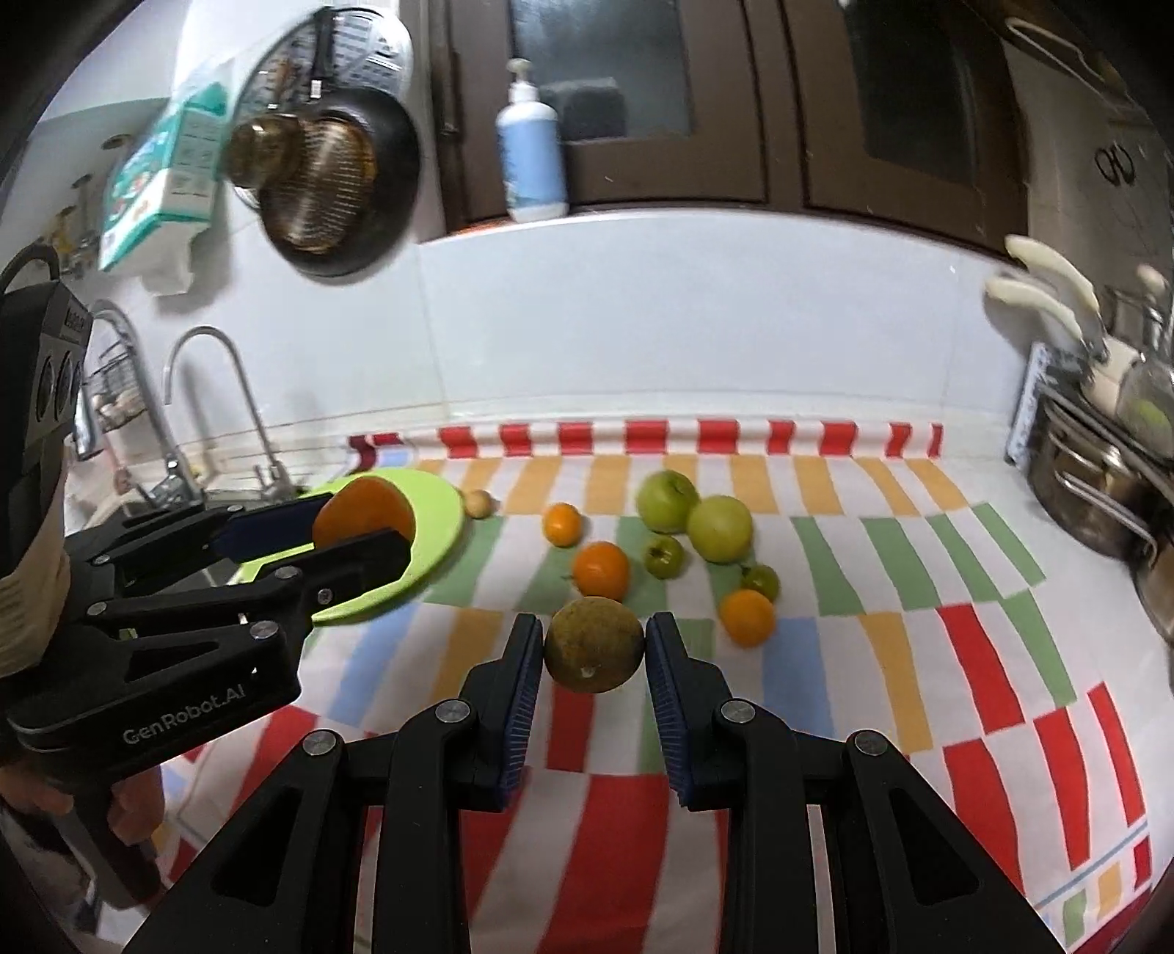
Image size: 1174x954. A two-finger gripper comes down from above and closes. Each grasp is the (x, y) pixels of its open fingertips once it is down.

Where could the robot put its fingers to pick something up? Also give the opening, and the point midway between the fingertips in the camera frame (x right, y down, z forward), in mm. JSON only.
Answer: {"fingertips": [[707, 658], [773, 597]], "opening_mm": 69, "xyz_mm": [94, 77, 268]}

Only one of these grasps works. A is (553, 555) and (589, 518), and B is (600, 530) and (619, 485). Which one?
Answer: A

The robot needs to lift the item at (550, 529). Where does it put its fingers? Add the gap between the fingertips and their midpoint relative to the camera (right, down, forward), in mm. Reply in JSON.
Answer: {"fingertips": [[532, 557], [587, 510]], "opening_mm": 72, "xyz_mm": [-26, 22, 366]}

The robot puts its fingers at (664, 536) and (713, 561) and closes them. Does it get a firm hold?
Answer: No

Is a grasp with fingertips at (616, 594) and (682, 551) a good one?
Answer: No

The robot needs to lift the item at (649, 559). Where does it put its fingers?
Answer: [[637, 553], [691, 582]]

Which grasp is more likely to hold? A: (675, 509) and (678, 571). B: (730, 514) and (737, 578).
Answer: B

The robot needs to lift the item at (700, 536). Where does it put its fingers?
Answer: [[678, 541], [758, 545]]

